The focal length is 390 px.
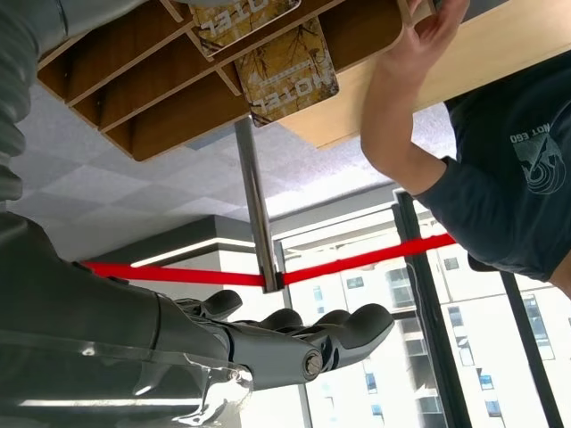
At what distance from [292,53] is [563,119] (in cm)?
62.5

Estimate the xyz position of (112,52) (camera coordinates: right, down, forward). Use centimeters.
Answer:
(-10.1, -9.4, 21.8)

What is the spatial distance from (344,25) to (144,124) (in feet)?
0.50

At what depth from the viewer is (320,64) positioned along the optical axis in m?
0.21

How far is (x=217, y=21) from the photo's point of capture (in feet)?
0.60

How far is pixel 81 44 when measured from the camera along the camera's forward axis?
9.19 inches

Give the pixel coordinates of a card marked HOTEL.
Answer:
(291, 76)

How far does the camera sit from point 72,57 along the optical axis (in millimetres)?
235

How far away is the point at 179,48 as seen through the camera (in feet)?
0.74

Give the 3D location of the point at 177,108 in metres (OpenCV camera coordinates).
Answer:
(-0.074, -0.073, 0.262)

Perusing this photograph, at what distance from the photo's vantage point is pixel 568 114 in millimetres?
645

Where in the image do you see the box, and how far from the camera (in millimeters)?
(152, 97), 234 millimeters

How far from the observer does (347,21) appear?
20.7 centimetres

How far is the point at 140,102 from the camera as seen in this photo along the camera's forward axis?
238 mm
